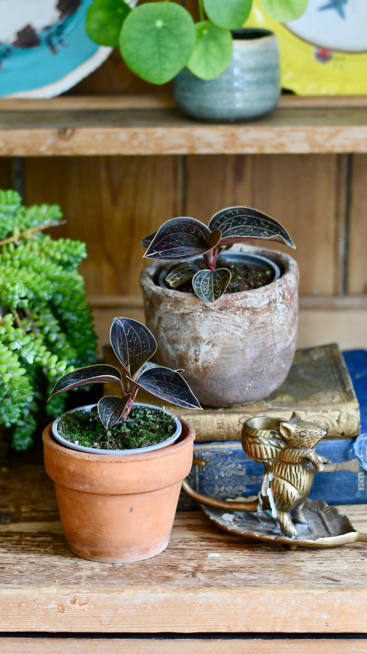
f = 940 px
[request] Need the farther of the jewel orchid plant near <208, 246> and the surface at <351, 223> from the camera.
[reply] the surface at <351, 223>
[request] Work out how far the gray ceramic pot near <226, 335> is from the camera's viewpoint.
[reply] 66.7 cm
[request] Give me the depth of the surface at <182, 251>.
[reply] 66.4 cm
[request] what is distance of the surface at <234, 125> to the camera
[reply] 74.6 cm
